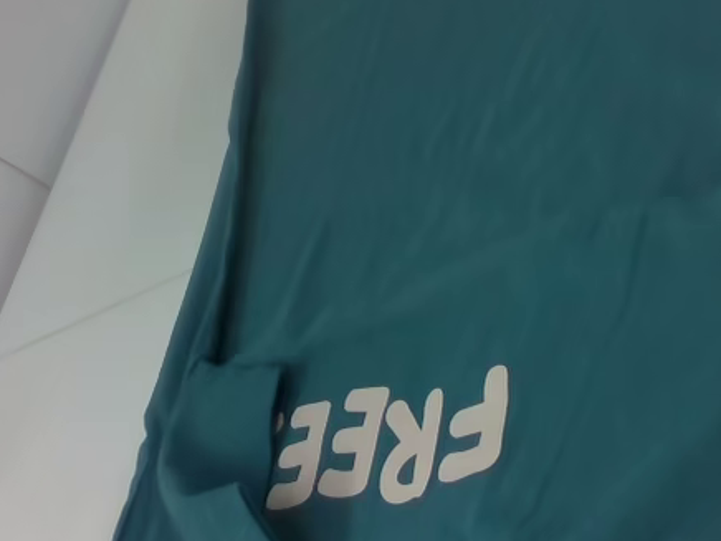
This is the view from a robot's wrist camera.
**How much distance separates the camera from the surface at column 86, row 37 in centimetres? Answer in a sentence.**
In this image, the depth of the surface at column 86, row 37 is roughly 113.0 centimeters.

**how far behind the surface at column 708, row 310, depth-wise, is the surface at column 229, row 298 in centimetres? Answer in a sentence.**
The depth of the surface at column 229, row 298 exceeds that of the surface at column 708, row 310 by 28.4 centimeters.

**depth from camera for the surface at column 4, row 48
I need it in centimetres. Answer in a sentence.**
The range from the camera to the surface at column 4, row 48 is 106.2 centimeters.

